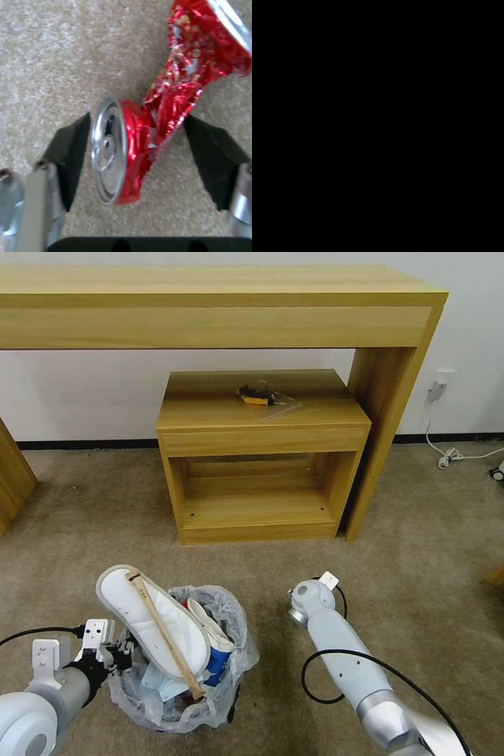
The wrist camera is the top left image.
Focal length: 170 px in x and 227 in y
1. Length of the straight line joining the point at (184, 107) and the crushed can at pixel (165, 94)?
1.3 cm
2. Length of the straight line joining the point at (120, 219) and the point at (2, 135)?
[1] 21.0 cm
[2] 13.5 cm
2
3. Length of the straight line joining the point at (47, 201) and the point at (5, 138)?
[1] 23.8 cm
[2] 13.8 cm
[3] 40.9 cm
2
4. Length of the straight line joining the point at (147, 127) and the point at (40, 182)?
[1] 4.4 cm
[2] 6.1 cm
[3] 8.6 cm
2
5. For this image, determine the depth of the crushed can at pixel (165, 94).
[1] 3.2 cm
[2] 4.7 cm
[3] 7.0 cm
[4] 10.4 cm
4
